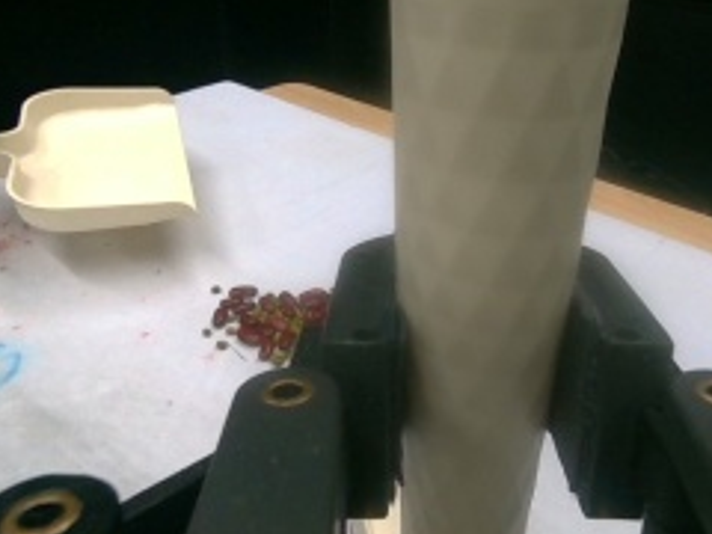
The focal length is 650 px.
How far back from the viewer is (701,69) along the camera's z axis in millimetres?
1601

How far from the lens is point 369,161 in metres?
0.563

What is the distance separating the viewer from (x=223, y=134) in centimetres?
60.2

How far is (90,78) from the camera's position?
127.2 centimetres

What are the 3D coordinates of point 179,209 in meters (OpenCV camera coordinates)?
(-0.106, -0.035, 0.403)

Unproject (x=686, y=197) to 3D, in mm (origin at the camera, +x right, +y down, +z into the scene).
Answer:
(947, -200, 1761)

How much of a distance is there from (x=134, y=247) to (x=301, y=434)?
0.402m

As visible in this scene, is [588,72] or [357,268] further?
[357,268]

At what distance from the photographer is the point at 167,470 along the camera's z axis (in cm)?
28.8

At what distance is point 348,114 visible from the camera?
2.306 feet

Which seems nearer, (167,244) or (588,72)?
(588,72)

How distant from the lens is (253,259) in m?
0.432

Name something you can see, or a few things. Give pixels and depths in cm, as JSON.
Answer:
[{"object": "beans", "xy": [268, 318], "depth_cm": 37.5}]

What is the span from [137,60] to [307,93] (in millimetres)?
714

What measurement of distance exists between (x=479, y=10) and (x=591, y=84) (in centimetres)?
1.5

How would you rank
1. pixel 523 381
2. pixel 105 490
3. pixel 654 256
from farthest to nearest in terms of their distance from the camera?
pixel 654 256, pixel 523 381, pixel 105 490

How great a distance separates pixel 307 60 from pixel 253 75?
19.0cm

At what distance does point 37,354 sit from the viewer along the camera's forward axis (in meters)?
0.354
